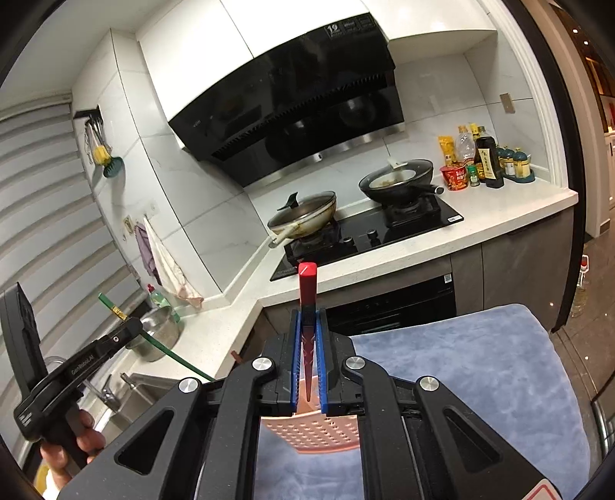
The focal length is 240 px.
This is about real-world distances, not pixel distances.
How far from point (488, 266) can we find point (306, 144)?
0.912m

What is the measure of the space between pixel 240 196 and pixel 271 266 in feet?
1.482

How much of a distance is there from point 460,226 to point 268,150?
34.30 inches

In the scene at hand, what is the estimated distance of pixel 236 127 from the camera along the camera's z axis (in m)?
0.824

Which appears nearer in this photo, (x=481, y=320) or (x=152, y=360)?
(x=481, y=320)

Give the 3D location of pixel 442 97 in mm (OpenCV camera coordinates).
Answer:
(675, -813, 856)

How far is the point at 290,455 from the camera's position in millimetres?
323

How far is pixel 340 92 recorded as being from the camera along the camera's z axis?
76.4 cm

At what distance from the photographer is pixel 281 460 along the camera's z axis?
1.041 feet

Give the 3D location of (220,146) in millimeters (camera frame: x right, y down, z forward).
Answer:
(-378, -476, 887)

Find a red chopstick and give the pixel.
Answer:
(308, 285)

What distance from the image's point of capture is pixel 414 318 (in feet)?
2.595

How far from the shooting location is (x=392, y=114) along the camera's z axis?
34.48 inches

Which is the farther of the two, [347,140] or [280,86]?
[347,140]

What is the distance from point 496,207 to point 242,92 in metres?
1.014

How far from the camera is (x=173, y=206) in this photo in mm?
758

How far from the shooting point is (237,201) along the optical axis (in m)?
1.176

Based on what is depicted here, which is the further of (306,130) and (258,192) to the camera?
(258,192)
